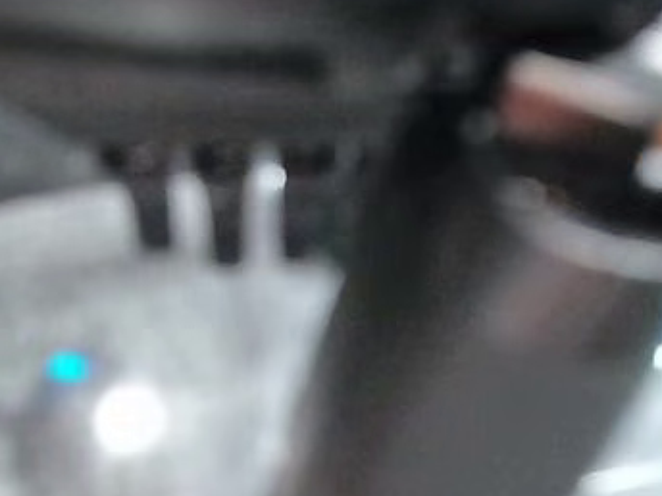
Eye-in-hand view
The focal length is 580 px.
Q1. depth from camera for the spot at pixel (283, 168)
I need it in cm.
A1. Seen from the camera, the spot at pixel (283, 168) lies at a depth of 12.4 cm.

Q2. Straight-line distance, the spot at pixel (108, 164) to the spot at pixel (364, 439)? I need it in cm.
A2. In the real scene, the spot at pixel (108, 164) and the spot at pixel (364, 439) are separated by 7.5 cm, point to point.

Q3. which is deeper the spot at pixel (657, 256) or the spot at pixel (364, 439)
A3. Of the two, the spot at pixel (657, 256) and the spot at pixel (364, 439), the farther is the spot at pixel (364, 439).

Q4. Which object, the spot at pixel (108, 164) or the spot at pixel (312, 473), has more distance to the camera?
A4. Looking at the spot at pixel (108, 164) and the spot at pixel (312, 473), the one further back is the spot at pixel (108, 164).

